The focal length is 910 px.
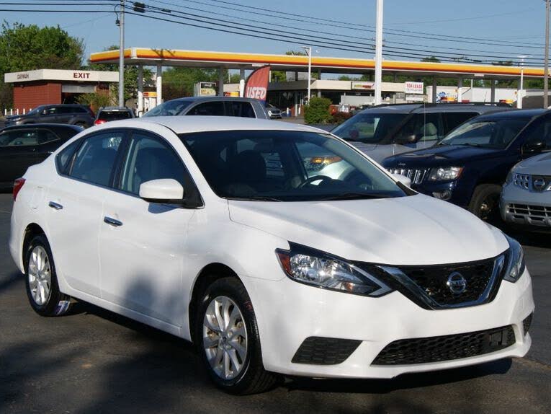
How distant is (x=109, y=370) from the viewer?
19.2ft

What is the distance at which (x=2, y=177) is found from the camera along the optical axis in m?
19.3

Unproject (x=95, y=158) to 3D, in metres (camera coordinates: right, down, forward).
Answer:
(-1.38, -0.37, 6.98)

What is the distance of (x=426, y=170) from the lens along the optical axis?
1230cm

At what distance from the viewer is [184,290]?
559 centimetres

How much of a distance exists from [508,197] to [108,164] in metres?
6.16

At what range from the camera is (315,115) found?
61791 millimetres

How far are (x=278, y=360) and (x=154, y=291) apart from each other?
1.31 metres

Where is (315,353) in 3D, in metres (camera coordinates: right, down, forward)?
(0.21, 0.77, 4.82)

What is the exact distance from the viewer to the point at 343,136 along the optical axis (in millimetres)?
15673

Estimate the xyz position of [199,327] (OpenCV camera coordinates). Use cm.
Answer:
(-46, 72, 549)

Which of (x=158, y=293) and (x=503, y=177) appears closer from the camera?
(x=158, y=293)

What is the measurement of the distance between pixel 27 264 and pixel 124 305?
1.71 metres

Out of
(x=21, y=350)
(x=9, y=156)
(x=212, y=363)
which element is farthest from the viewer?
(x=9, y=156)

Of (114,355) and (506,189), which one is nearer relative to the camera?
(114,355)

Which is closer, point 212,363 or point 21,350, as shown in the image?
point 212,363

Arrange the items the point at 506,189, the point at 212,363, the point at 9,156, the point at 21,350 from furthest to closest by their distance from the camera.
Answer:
the point at 9,156
the point at 506,189
the point at 21,350
the point at 212,363

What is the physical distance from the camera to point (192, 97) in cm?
2199

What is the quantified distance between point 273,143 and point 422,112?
30.7 feet

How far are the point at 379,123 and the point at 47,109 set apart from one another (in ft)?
123

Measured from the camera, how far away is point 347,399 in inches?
206

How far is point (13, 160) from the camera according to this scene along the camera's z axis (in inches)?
761

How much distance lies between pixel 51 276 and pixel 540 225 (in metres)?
6.25
